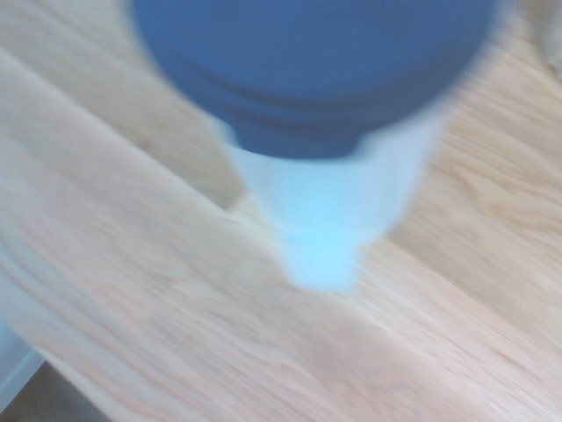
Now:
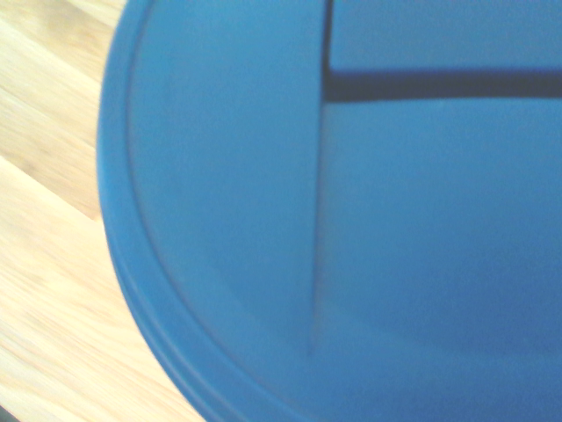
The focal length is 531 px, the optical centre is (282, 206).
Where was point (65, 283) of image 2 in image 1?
[195, 284]
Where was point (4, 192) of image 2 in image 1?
[119, 175]
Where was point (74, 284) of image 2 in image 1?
[205, 285]
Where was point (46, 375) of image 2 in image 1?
[176, 397]
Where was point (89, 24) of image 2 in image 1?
out of view
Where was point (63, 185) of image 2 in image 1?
[187, 166]
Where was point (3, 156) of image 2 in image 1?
[115, 132]
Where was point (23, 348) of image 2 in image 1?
[148, 362]
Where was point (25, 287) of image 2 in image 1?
[147, 289]
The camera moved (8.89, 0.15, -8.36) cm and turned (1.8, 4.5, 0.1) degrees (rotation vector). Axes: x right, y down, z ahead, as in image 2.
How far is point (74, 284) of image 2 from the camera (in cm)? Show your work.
Match in image 1: (205, 285)
Lens distortion: small
With the camera's turn undone = (205, 285) rotated by (-1.8, -4.5, -0.1) degrees = (161, 304)
Shift in x = 161 − 74 = 87 px
Pixels from centre = 161 − 282 = -121 px
Depth = (focal length × move right − pixels from centre × move ahead) ÷ shift = (531 × 8.89 − (-121) × (-8.36)) ÷ 87 = (4720.59 − 1011.56) ÷ 87 = 3709.03 ÷ 87 = 42.6 cm
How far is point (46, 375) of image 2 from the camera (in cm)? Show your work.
Match in image 1: (176, 397)
Lens distortion: small
With the camera's turn undone = (176, 397) rotated by (-1.8, -4.5, -0.1) degrees = (131, 420)
Shift in x = 131 − 46 = 85 px
Pixels from centre = 131 − 282 = -151 px
Depth = (focal length × move right − pixels from centre × move ahead) ÷ shift = (531 × 8.89 − (-151) × (-8.36)) ÷ 85 = (4720.59 − 1262.36) ÷ 85 = 3458.23 ÷ 85 = 40.7 cm
